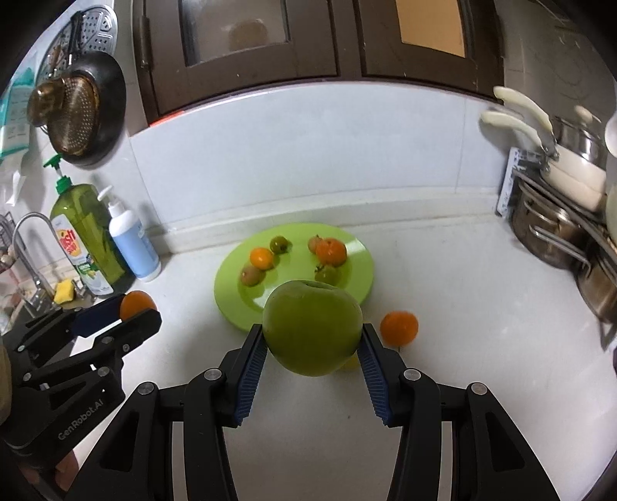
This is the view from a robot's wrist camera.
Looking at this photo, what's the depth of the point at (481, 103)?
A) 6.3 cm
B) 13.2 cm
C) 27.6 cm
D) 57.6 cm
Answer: C
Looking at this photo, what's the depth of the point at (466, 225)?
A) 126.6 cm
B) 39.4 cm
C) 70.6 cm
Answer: B
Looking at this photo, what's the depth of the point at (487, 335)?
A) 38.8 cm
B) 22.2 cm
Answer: B
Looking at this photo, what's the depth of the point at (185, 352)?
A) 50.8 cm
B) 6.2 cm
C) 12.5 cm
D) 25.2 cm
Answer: D
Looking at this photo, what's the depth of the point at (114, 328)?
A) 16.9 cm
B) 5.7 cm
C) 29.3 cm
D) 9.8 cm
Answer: D
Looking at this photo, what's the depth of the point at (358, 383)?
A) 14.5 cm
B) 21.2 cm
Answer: B
